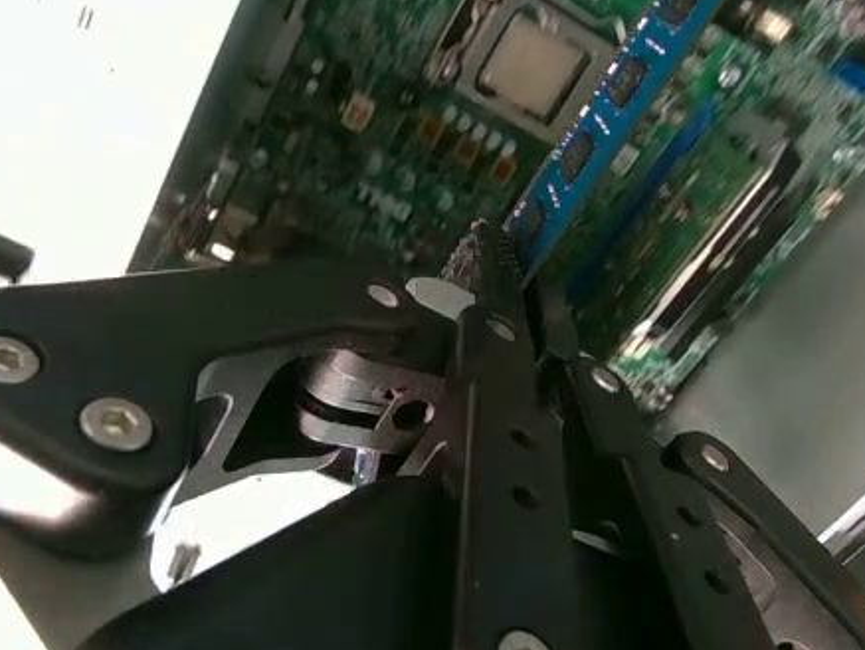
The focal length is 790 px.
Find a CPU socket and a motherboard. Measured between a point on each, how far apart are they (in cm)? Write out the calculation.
CPU socket: pixel (519, 48), depth ≈ 31.8 cm
Motherboard: pixel (466, 12), depth ≈ 31.3 cm
Offset across the image ≈ 2.5 cm
Depth offset = 31.8 − 31.3 = 0.5 cm
Total distance = √(offset across the image² + depth offset²) = √(2.5² + 0.5²) = 2.5 cm
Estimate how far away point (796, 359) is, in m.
0.347
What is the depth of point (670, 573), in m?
0.085
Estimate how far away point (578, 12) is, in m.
0.312
